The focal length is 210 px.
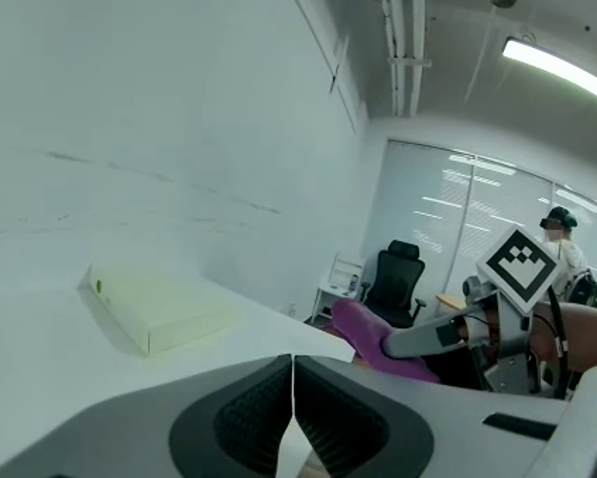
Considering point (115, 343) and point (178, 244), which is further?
point (178, 244)

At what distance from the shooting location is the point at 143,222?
527 mm

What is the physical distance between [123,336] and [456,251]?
307.4 centimetres

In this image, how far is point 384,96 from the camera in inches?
103.31

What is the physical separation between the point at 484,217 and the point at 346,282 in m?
1.98

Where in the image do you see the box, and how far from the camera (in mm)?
(164, 312), 342 mm

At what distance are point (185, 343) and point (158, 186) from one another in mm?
447

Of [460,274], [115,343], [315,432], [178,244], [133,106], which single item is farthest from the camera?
[460,274]

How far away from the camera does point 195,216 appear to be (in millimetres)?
700

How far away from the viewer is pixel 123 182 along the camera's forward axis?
1.485ft

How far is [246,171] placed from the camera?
0.89 meters

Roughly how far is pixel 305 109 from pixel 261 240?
32.57 inches

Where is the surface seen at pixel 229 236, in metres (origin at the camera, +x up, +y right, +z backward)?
(0.014, -0.294, -0.884)

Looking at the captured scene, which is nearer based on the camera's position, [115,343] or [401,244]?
[115,343]

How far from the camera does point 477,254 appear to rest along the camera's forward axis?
7.309 feet

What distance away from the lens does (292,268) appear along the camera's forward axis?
1598 mm

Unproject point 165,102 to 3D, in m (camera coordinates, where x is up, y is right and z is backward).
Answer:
(0.392, -0.367, -0.492)

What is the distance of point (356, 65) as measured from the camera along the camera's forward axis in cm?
182.3
